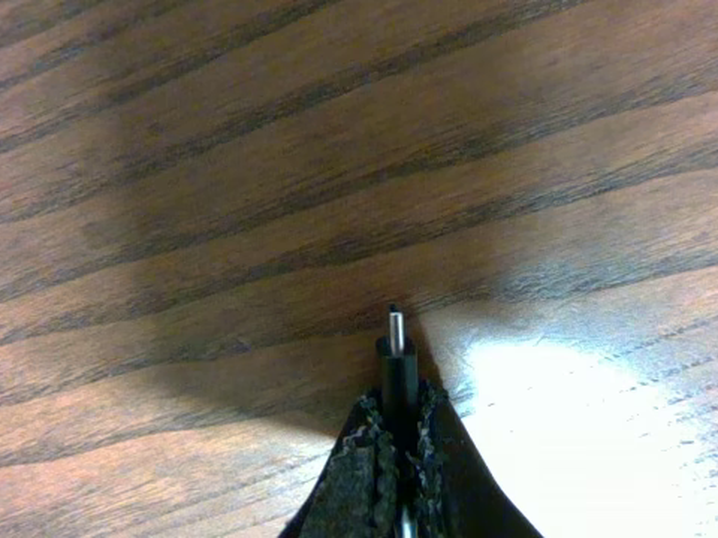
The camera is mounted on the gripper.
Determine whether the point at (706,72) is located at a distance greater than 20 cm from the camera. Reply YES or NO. NO
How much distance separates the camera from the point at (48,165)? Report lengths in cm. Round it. Roughly 9 cm.
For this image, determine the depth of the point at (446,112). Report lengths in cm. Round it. Estimated at 8 cm.
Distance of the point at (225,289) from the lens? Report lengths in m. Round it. Estimated at 0.09 m.
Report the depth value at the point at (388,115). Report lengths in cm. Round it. Depth: 8 cm.
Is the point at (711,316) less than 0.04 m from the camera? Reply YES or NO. NO
